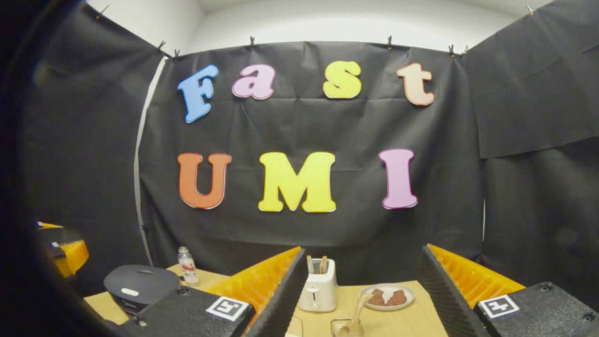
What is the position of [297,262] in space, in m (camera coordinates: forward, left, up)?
(0.135, 0.004, -0.067)

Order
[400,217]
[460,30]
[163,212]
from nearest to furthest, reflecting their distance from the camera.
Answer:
[400,217]
[163,212]
[460,30]

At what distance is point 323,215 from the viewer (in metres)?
1.029

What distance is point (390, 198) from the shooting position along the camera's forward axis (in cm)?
97.2

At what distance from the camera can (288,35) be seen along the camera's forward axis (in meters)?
1.194

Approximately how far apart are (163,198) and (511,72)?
6.203ft

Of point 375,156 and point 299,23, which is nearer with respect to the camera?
point 375,156

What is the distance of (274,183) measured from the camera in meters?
1.075

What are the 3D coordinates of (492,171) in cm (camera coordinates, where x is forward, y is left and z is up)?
(80.8, -89.8, -2.6)

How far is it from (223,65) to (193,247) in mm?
1132

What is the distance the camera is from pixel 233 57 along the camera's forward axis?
1177 millimetres

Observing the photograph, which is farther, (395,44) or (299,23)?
(299,23)

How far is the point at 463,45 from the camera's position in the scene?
3.314 feet

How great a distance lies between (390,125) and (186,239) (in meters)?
1.238

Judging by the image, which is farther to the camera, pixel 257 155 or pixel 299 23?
pixel 299 23

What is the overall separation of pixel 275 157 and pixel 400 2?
1.725 meters

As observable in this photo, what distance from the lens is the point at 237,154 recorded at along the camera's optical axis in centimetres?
111.0

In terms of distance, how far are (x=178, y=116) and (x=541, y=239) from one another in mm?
1867

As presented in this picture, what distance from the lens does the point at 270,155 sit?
1099 mm

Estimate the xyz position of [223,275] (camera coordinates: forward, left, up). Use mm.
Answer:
(949, 399, -566)

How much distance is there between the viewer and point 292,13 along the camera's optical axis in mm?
1415

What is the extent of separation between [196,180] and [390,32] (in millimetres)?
1557

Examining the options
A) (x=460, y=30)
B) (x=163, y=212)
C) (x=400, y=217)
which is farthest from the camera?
(x=460, y=30)
